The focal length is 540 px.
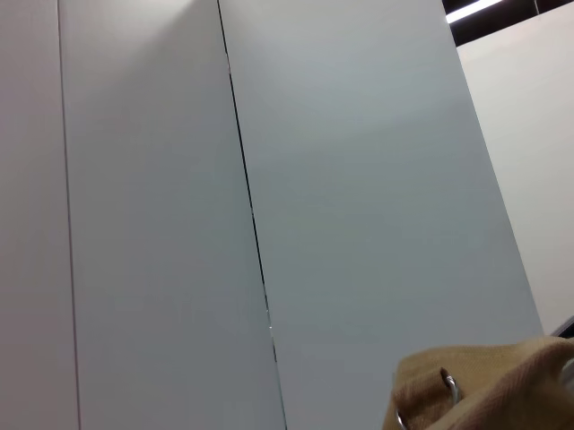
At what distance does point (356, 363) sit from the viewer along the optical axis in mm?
861

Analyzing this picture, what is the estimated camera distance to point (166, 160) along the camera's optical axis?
791mm

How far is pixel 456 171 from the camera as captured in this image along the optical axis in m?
0.838

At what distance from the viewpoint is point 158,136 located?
31.03 inches

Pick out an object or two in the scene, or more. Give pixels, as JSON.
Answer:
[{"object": "ring", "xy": [450, 388]}, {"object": "bag", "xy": [502, 386]}]

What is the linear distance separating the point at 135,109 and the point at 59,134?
0.162 meters

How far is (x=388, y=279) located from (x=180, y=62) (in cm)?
49.1

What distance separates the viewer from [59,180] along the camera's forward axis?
595 millimetres

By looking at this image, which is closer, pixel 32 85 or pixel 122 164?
pixel 32 85

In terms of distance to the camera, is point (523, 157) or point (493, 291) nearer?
point (493, 291)

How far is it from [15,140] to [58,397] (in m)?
0.257

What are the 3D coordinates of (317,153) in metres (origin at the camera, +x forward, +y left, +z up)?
(0.950, -0.064, 0.112)

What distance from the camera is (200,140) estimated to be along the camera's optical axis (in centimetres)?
89.7

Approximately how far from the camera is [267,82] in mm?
1021

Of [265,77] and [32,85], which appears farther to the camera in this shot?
[265,77]

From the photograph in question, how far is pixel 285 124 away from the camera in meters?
0.989

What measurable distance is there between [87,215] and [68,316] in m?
0.120

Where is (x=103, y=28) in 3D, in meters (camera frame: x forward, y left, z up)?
(0.743, 0.239, 0.256)
